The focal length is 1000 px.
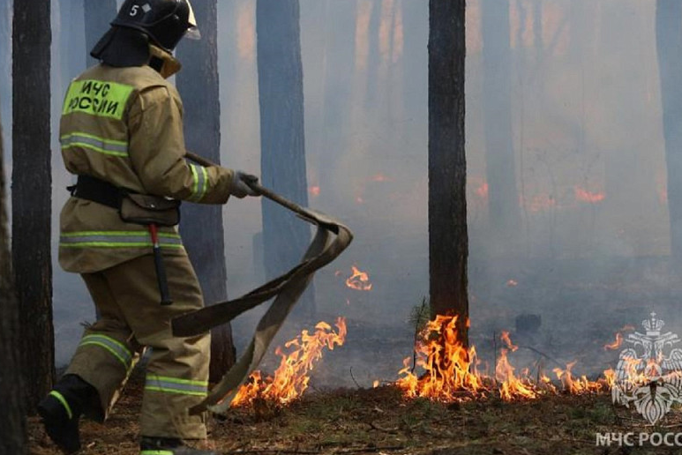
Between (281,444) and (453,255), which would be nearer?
(281,444)

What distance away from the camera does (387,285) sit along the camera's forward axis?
21620mm

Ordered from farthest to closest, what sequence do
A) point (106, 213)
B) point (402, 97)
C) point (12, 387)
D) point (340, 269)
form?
1. point (402, 97)
2. point (340, 269)
3. point (106, 213)
4. point (12, 387)

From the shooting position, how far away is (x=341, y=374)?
413 inches

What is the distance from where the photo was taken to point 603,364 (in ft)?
33.3

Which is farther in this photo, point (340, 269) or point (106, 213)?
point (340, 269)

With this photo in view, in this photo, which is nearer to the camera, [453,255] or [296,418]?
[296,418]

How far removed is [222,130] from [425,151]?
629 centimetres

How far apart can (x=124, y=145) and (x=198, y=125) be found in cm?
374

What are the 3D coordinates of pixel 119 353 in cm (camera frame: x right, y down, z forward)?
(-110, 63, 500)

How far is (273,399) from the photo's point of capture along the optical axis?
6.46 meters

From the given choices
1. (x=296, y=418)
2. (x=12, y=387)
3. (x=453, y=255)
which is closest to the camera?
(x=12, y=387)

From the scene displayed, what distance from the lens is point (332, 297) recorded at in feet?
63.3

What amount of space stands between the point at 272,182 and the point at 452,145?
26.2 ft

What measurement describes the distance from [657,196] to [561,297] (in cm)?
1237

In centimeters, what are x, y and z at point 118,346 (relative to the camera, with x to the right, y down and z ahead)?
(-111, 60, 500)

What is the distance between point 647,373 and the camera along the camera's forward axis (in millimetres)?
7470

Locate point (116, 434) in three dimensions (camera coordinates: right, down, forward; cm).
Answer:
(-130, 120, 582)

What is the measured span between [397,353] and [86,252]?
7.63 metres

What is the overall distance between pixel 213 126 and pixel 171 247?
12.1 feet

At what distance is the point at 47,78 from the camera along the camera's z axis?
6.93 meters

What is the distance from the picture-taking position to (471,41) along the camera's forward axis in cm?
3404

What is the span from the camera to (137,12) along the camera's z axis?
510 cm
